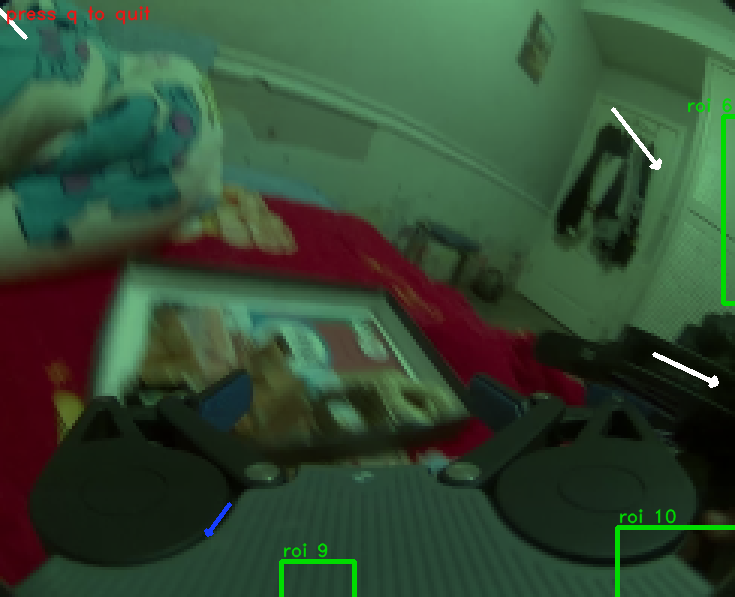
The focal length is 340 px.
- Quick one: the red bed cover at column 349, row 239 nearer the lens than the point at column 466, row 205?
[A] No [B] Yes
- B
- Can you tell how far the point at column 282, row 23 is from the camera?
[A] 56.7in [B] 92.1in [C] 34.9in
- C
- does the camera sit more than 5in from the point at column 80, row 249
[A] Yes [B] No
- A
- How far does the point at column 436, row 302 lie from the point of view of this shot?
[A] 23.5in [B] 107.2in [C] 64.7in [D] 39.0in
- A
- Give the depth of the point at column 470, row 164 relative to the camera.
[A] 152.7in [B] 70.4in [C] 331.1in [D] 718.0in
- B
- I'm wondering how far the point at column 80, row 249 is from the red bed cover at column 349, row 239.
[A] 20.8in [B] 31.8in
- A
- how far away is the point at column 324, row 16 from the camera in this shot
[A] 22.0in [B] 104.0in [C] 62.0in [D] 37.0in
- D
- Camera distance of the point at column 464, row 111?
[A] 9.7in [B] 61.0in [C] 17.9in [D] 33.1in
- B
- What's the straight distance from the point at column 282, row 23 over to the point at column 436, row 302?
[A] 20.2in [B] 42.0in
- B
